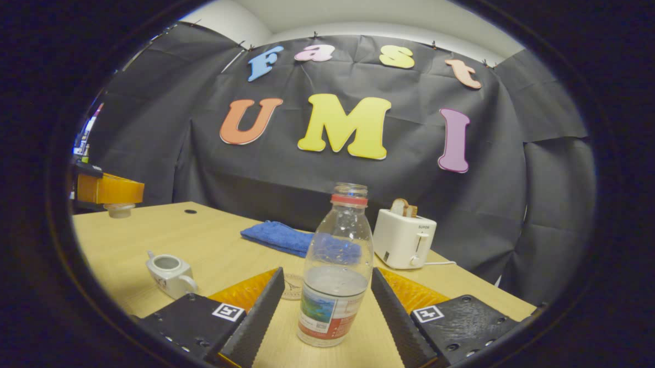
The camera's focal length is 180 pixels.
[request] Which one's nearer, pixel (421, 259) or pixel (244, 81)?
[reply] Pixel (421, 259).
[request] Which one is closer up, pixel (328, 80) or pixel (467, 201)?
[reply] Pixel (467, 201).
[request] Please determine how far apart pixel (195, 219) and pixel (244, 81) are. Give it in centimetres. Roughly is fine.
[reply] 98 cm.
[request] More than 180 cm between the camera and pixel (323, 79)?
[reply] No.
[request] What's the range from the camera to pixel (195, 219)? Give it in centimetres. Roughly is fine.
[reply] 50 cm.
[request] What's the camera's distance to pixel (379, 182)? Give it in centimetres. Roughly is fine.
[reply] 65 cm.
